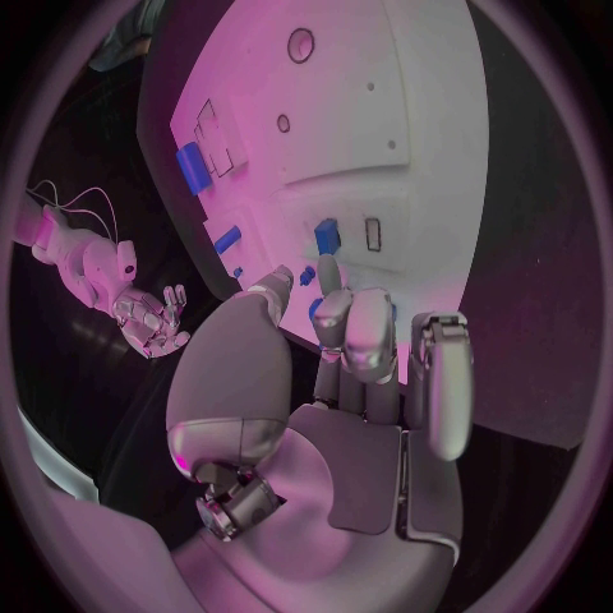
Measure how far the surface at 300,248 and the surface at 253,167 are from each other.
=> 87 millimetres.
How far is the surface at 328,188 from where the picture was taken?
=> 127 millimetres.
Need to know how much deeper the surface at 300,312 is than the surface at 300,248.
=> 113 millimetres.
From this vantage point, how far off is the surface at 253,167?
=> 156 millimetres.
Report the depth value at the surface at 244,169.
=> 163 millimetres.
Going by depth from the camera, is the surface at 330,211 the nearer one relative to the surface at 355,279?
=> Yes.
